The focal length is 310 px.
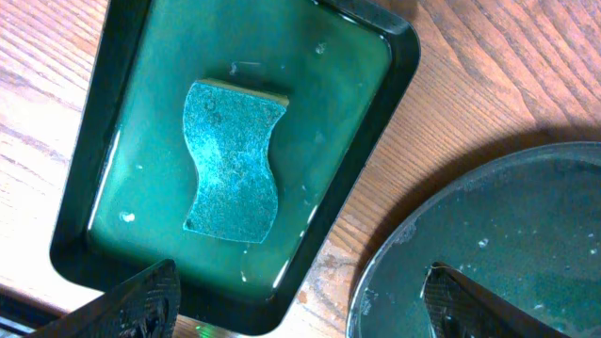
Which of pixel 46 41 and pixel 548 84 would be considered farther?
pixel 548 84

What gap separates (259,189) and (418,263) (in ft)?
0.552

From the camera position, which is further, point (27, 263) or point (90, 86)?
point (27, 263)

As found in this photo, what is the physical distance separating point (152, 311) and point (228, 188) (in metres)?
0.149

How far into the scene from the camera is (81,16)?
0.709 feet

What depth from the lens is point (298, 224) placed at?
0.269 metres

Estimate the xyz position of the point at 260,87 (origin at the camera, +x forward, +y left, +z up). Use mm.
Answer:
(233, 30, 62)

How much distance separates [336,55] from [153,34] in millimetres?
133

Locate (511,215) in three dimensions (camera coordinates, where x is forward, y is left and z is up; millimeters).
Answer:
(276, -193, -42)

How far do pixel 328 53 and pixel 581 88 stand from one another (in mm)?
215

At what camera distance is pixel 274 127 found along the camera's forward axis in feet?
0.797

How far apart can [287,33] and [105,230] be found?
0.729ft

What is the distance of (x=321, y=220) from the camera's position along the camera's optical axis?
0.256 meters

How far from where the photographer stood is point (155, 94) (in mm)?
231

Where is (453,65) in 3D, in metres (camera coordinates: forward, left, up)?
(0.239, -0.121, 0.082)

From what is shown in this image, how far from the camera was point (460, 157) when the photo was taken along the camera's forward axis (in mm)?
264

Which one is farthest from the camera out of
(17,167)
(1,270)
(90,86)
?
(1,270)

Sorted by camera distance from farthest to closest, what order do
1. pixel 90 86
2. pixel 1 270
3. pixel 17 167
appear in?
pixel 1 270 → pixel 17 167 → pixel 90 86

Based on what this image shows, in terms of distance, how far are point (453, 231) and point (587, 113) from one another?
0.149 m

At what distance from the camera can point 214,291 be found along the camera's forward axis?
282 millimetres

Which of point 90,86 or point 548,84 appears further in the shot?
point 548,84

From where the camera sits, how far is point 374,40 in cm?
22.7

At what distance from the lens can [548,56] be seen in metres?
0.241
